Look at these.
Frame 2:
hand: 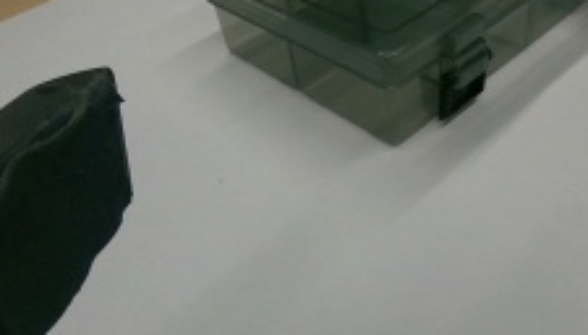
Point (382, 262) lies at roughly 19.5 centimeters from the camera.
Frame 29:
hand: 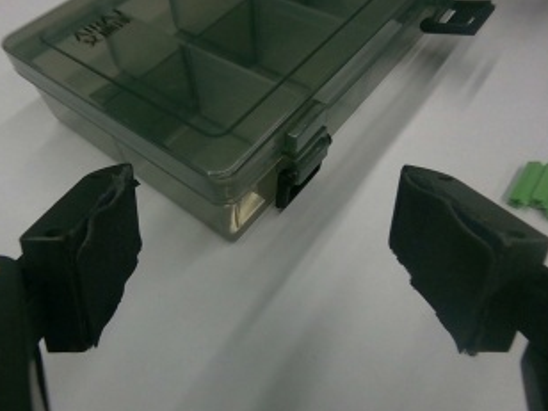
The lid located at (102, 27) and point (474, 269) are 17.4 centimeters apart.
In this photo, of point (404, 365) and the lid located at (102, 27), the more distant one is the lid located at (102, 27).
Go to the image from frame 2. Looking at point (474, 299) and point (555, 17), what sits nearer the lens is point (474, 299).
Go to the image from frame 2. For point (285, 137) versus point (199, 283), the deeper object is point (285, 137).
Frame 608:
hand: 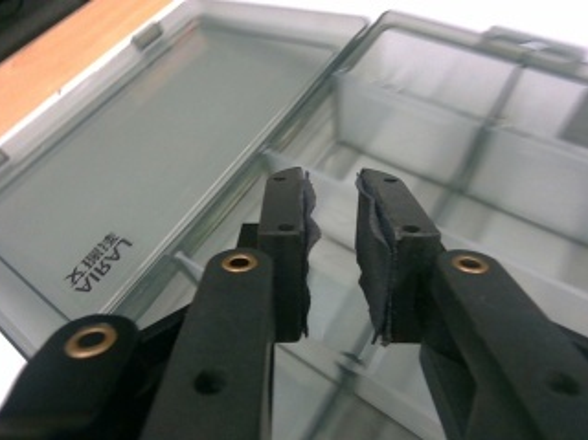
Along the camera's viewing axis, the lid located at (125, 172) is 20.1 centimeters out.
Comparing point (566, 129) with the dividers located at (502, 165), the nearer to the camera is the dividers located at (502, 165).
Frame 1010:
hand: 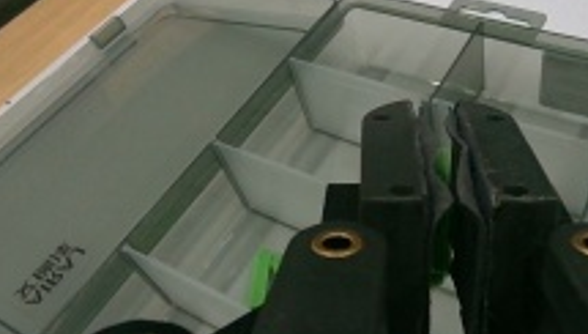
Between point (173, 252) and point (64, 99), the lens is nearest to point (173, 252).
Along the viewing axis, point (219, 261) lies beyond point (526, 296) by 15.9 centimeters.
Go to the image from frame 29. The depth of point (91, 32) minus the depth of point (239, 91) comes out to 2.2 centimeters.
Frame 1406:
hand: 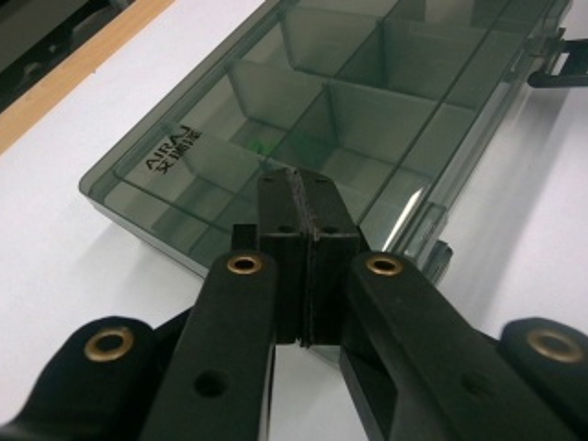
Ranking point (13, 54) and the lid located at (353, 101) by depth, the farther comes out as point (13, 54).
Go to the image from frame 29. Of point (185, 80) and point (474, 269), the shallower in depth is point (474, 269).
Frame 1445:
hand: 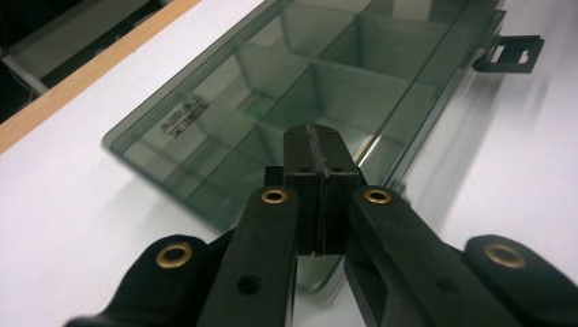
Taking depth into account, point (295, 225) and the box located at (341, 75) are 10.8 centimeters apart.
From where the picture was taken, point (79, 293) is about 15.5 centimeters away.
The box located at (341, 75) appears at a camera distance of 15.3 centimeters.
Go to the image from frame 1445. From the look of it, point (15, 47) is 121.5 centimeters from the camera.
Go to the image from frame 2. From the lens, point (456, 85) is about 22.5 centimeters away.
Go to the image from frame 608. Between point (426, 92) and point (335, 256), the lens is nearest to point (335, 256).
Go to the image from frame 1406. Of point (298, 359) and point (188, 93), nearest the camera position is point (298, 359).
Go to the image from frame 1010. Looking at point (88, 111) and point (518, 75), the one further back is point (88, 111).
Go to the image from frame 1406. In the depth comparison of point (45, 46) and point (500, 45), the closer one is point (500, 45).
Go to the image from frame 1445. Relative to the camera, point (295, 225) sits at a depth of 6.7 centimeters.
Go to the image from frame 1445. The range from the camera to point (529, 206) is 13.1 centimeters.
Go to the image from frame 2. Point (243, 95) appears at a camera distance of 28.3 centimeters.
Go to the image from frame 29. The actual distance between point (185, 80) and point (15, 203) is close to 10.0 centimeters.
